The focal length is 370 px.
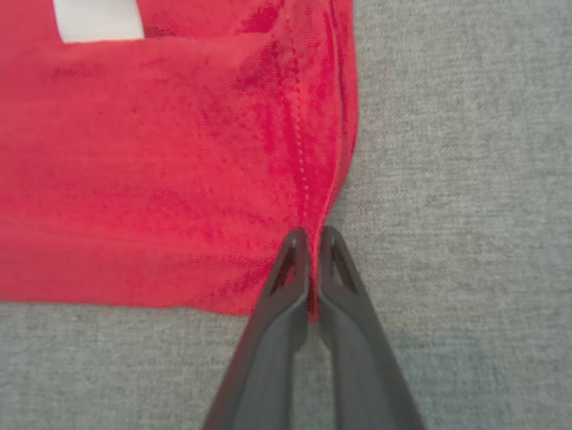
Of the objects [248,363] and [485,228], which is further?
[485,228]

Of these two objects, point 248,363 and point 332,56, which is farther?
point 332,56

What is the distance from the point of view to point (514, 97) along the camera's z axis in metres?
0.101

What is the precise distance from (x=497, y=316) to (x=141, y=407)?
95 mm

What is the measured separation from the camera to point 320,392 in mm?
94

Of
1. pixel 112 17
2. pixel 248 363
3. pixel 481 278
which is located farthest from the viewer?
pixel 112 17

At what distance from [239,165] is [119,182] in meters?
0.037

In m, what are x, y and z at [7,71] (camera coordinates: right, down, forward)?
(-0.093, -0.048, 0.124)

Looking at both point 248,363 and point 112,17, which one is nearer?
point 248,363

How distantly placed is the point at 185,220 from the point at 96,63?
0.060 meters

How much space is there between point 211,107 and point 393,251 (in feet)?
0.217

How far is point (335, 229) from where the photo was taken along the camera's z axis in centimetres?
9.8

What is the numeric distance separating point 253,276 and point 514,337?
0.218ft

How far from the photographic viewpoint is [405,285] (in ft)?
0.311

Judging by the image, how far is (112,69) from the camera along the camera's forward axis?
117 mm

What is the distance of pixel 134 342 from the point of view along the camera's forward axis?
10.4 cm

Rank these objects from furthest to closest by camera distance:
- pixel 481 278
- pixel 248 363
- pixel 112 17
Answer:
pixel 112 17 → pixel 481 278 → pixel 248 363

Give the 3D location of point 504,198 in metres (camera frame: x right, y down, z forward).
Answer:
(0.057, -0.004, 0.095)

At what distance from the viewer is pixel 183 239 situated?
0.347 feet

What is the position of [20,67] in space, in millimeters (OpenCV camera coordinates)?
(-88, -49, 123)

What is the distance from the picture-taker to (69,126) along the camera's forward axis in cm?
11.7

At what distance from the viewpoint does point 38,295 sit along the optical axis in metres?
0.110

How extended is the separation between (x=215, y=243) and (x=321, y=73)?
2.26 inches
